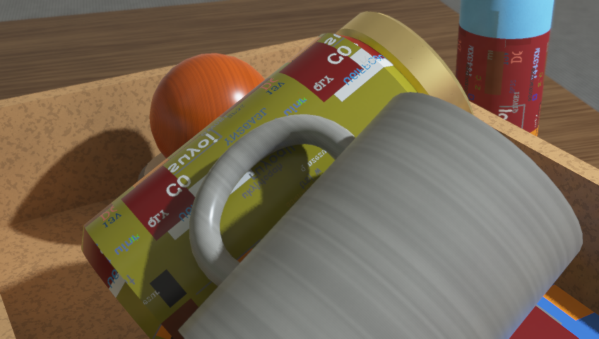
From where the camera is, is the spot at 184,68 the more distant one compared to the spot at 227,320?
yes

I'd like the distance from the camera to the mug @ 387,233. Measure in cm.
approximately 20.5 centimeters

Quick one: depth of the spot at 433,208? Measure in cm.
approximately 20.7 centimeters

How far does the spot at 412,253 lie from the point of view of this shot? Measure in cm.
approximately 20.3 centimeters

